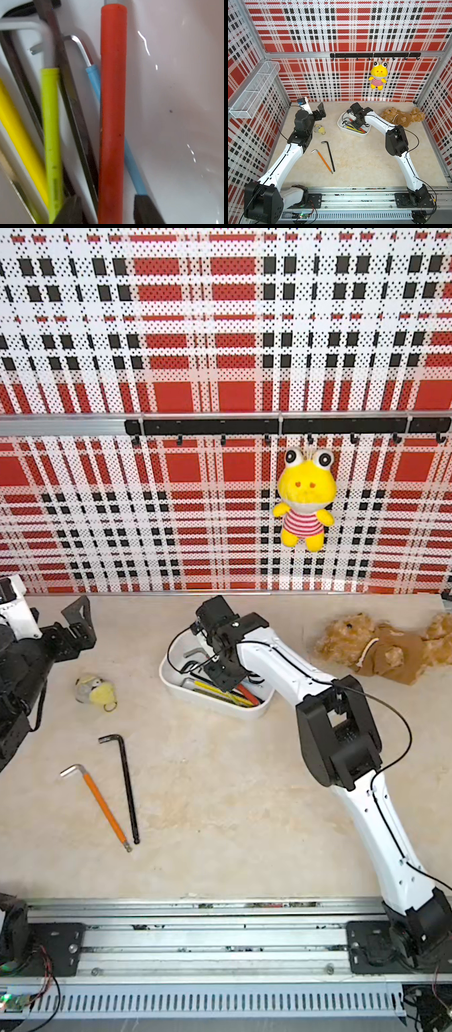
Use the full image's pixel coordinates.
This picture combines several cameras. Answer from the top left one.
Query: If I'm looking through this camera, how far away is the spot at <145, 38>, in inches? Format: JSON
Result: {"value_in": 4.7}
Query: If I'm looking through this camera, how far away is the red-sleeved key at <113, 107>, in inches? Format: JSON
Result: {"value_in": 4.1}
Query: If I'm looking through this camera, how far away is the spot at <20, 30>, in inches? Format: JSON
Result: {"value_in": 4.2}
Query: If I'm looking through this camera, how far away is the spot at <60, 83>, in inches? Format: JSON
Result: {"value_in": 4.3}
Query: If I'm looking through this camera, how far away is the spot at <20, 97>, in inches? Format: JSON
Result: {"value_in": 4.5}
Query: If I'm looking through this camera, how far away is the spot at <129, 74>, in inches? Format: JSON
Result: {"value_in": 4.9}
